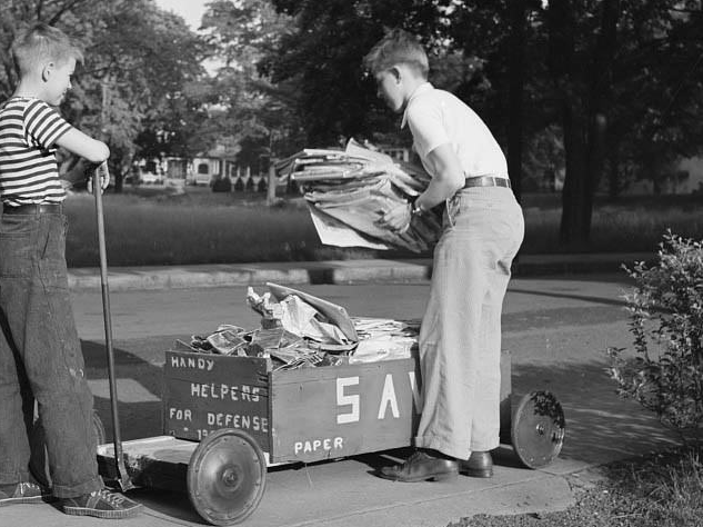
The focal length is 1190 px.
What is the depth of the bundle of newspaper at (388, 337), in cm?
576.0
